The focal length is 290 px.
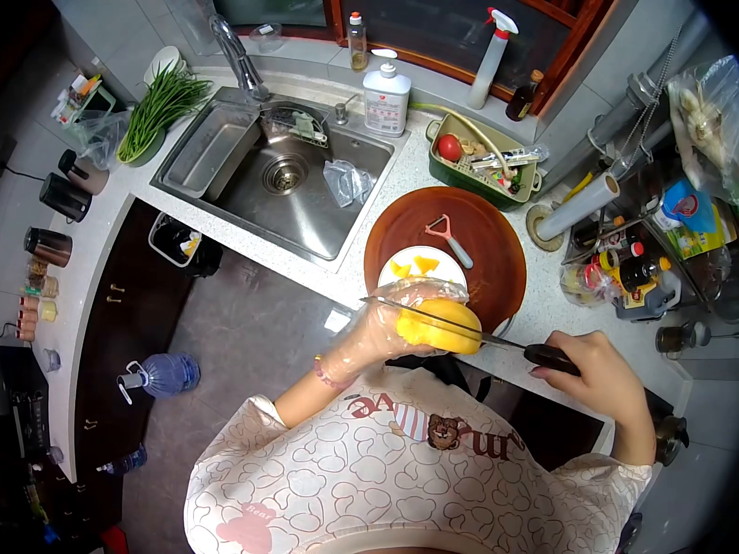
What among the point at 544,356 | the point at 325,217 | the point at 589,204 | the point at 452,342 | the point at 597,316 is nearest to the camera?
the point at 544,356

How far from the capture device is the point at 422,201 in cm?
67.9

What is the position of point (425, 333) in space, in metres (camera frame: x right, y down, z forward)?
(0.055, 0.054, 0.269)

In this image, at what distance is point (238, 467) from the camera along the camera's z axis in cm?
18.5

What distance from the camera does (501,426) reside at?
0.249m

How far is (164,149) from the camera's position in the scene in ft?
2.510

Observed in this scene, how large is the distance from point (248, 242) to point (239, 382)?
1.007 m

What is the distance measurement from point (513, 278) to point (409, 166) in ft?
1.314

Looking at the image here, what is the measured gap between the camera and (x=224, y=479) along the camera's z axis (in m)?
0.164

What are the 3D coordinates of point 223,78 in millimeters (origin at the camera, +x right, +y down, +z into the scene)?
(-567, -788, 803)

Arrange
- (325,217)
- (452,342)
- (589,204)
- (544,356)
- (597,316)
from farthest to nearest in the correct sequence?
(325,217) → (597,316) → (589,204) → (452,342) → (544,356)

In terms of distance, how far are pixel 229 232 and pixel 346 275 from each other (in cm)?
34.2

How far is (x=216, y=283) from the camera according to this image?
1.442 m

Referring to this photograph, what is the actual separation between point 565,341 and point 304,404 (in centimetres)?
31.4

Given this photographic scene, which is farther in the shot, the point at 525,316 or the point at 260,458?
the point at 525,316

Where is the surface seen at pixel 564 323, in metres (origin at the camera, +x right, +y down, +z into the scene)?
(0.553, 0.125, 0.656)

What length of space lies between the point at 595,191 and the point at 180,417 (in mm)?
2059

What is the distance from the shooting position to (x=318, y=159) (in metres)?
0.944

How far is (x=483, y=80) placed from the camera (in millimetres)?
529

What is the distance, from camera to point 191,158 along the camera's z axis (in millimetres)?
829

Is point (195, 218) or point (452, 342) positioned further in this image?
point (195, 218)

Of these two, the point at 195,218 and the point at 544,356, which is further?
the point at 195,218

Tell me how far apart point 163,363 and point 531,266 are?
1.565 metres
